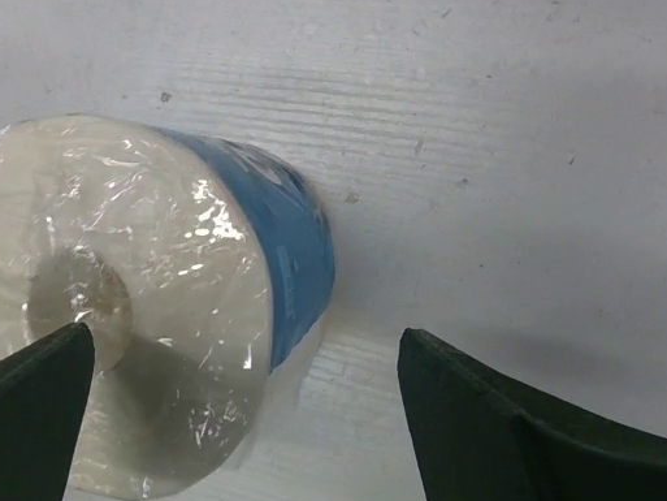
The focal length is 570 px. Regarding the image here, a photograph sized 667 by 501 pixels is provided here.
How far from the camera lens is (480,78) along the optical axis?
8.79 inches

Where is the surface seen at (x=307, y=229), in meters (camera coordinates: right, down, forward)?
(-0.010, -0.007, 0.198)

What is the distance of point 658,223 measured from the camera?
0.218 m

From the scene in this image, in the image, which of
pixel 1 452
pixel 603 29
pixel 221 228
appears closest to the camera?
pixel 1 452

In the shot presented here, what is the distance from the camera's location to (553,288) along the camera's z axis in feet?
0.741

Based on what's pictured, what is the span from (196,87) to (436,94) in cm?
10.0

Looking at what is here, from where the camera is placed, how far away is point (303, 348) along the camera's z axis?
24.4 cm

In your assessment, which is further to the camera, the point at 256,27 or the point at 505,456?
the point at 256,27

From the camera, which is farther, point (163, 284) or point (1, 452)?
point (163, 284)

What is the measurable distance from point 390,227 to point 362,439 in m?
0.092

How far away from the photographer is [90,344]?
0.137 m

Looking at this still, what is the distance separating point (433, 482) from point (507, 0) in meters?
0.176

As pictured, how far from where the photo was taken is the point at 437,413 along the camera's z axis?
0.401ft

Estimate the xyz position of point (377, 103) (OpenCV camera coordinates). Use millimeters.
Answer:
(17, -58, 230)

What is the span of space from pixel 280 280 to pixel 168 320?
31mm

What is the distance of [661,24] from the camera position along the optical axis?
0.212 m

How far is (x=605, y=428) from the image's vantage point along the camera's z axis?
0.087 meters

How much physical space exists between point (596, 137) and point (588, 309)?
2.49 inches

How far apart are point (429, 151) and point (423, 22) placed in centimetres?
4.9

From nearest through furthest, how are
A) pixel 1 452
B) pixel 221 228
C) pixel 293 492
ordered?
pixel 1 452 < pixel 221 228 < pixel 293 492

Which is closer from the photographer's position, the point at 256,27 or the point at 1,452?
the point at 1,452

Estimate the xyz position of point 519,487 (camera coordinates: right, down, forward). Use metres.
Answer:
(0.027, 0.035, 0.087)

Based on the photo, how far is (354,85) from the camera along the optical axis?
231 millimetres
